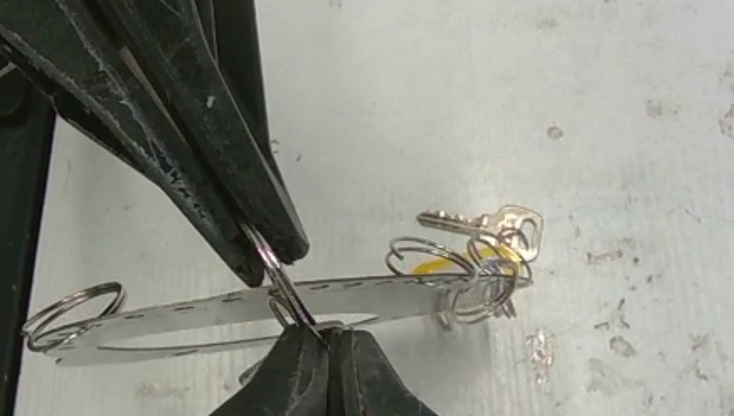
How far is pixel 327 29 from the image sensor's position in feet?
1.204

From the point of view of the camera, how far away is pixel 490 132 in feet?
1.116

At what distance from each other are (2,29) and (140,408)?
219 mm

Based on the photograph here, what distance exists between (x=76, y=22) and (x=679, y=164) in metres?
0.278

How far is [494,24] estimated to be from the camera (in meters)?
0.362

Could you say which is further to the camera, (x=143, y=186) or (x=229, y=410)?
(x=143, y=186)

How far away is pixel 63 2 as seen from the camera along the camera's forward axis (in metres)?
0.120

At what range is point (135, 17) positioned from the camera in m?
0.122

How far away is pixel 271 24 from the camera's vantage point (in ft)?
1.215

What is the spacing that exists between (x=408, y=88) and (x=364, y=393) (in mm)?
263

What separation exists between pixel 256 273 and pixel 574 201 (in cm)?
21.9

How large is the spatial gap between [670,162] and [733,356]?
0.087 metres

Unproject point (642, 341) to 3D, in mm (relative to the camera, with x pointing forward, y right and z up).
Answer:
(300, 113, -55)

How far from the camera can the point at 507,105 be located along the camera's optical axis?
344 millimetres

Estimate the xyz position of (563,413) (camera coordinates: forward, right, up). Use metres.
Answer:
(0.291, 0.079, -0.083)

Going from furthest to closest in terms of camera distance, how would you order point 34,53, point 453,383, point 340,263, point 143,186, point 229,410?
point 143,186
point 340,263
point 453,383
point 34,53
point 229,410

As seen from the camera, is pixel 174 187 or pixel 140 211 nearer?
pixel 174 187

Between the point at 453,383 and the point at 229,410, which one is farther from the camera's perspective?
the point at 453,383

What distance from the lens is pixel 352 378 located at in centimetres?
10.9

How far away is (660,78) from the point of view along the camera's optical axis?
0.344 metres

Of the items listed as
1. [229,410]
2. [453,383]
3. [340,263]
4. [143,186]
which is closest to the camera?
[229,410]

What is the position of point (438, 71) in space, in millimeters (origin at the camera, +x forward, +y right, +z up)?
(354, 34, 64)

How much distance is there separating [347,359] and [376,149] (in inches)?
8.98
